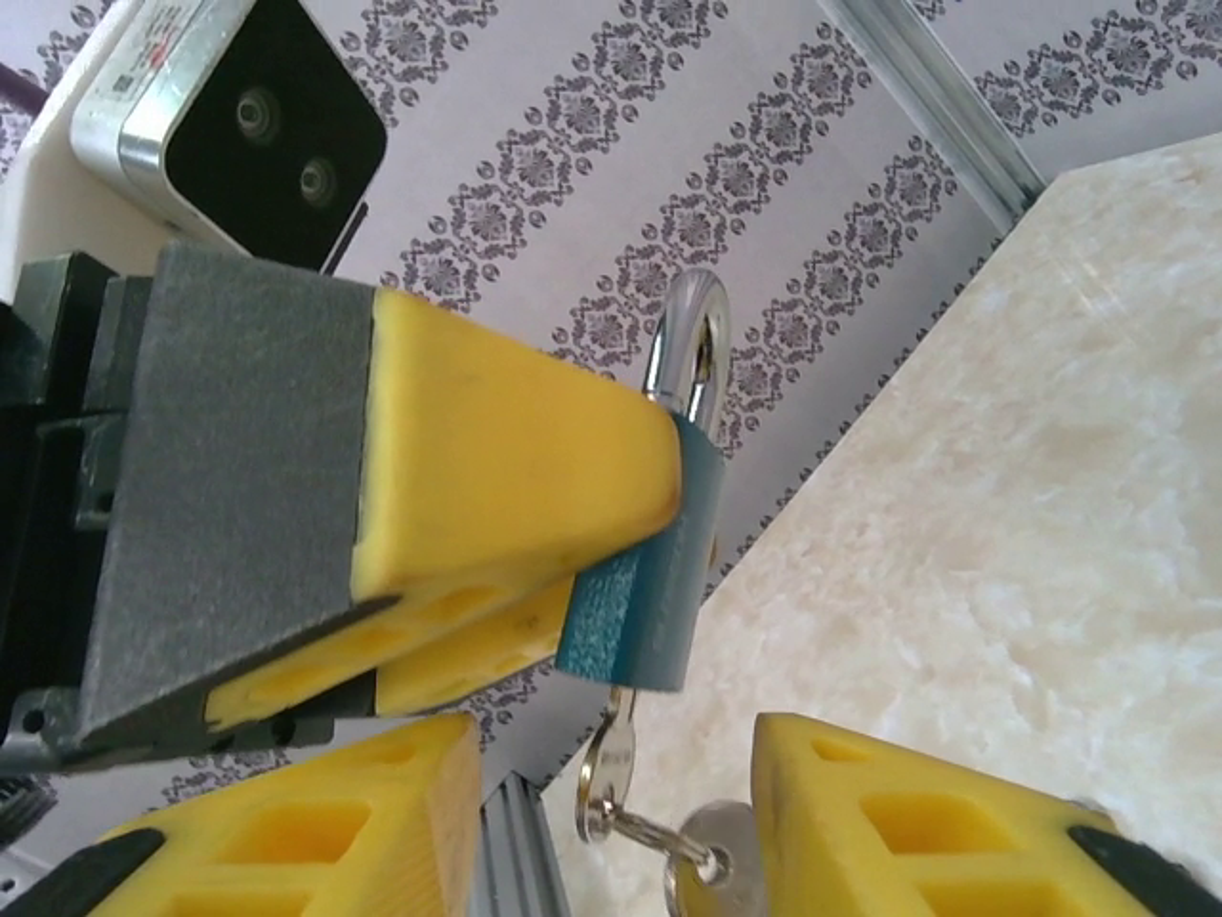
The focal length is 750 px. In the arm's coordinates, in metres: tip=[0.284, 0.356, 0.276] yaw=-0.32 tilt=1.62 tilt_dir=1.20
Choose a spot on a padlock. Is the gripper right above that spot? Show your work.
Padlock: at (631, 625)
Going straight down, the gripper lands at: (616, 750)
Error right in the picture ≈ 0.013 m
Error up in the picture ≈ 0.003 m
Picture right, in the arm's axes = (cos(yaw), sin(yaw)) = (cos(-0.32), sin(-0.32)) = (0.949, -0.315)
Picture up, in the arm's axes = (-sin(yaw), cos(yaw)) = (0.315, 0.949)
Move = error right * picture right + error up * picture up = 0.013 * (0.949, -0.315) + 0.003 * (0.315, 0.949) = (0.013, -0.001) m
New position = tip + move = (0.284, 0.356) + (0.013, -0.001) = (0.297, 0.355) m
Length of the move = sqrt(0.013^2 + (-0.001)^2) = 0.013 m
Lined up (within 0.02 m)? 0.013 < 0.02, so yes
